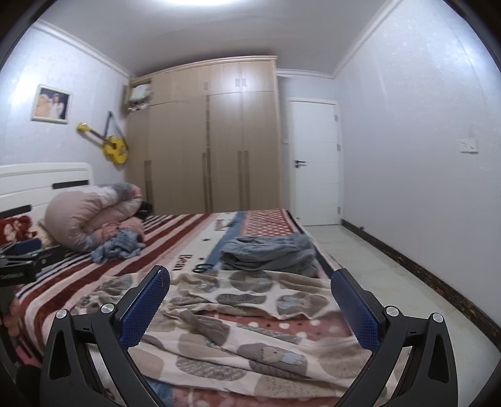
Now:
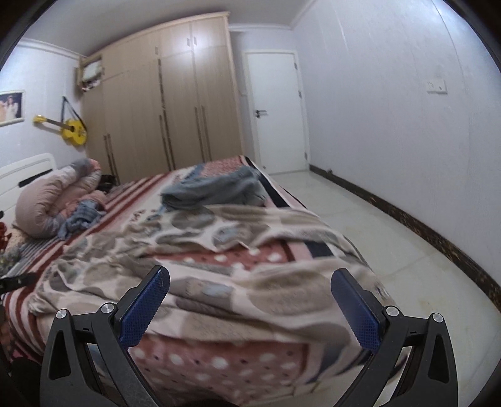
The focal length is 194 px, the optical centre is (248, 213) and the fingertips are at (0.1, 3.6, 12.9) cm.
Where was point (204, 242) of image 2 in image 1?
[269, 309]
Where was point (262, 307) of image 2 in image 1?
[331, 373]
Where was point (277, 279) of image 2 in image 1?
[340, 349]
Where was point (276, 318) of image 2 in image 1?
[340, 380]
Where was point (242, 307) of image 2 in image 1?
[314, 373]
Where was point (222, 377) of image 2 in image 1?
out of view
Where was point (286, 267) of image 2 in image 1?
[346, 340]
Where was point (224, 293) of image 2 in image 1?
[300, 361]
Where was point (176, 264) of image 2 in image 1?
[243, 327]
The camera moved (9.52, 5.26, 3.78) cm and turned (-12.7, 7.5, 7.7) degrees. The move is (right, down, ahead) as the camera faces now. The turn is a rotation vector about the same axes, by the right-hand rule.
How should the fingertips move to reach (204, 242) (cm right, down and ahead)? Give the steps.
Match in image 1: (269, 309)
Lens distortion: too large to triangulate
Depth by eye ≈ 34.9 cm
Right of the camera ≈ -8.2 cm
Down from the camera ≈ 5.3 cm
From the fingertips = (right, down, depth) - fingertips = (-8.2, 5.3, 34.9) - (0.1, 3.6, 12.9) = (-8.3, 1.7, 22.0) cm
Is that point where the fingertips would close? no
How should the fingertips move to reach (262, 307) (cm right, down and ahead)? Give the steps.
Match in image 1: (331, 373)
Lens distortion: too large to triangulate
Depth by eye ≈ 19.5 cm
Right of the camera ≈ 1.6 cm
Down from the camera ≈ 10.4 cm
From the fingertips = (right, down, depth) - fingertips = (1.6, 10.4, 19.5) - (0.1, 3.6, 12.9) = (1.5, 6.8, 6.6) cm
Is that point where the fingertips would close? no
